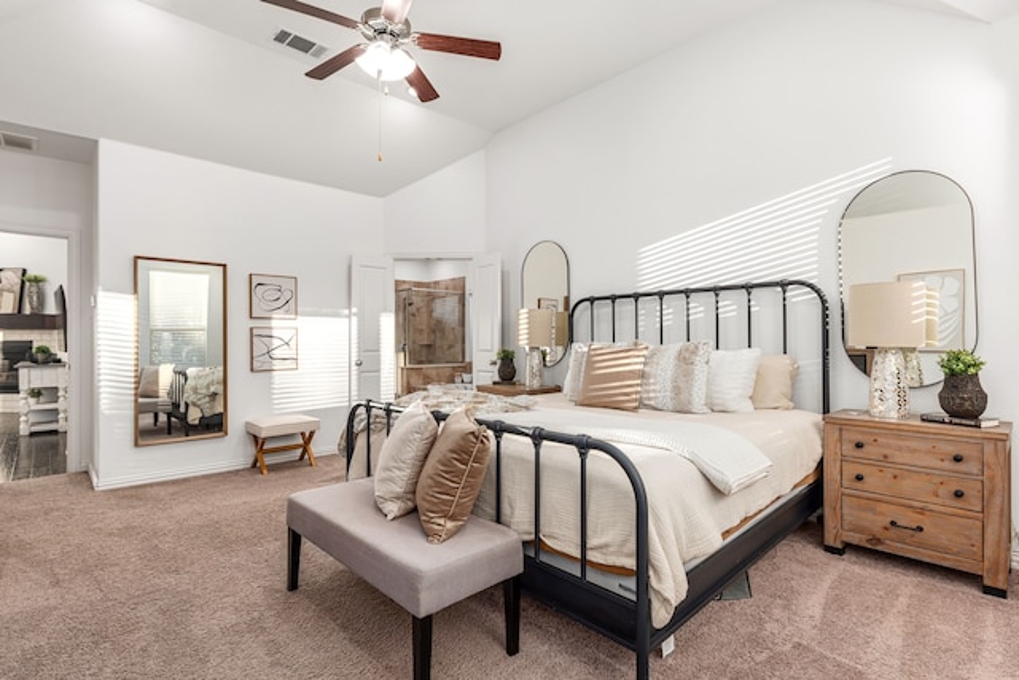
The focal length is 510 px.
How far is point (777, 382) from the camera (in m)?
3.088
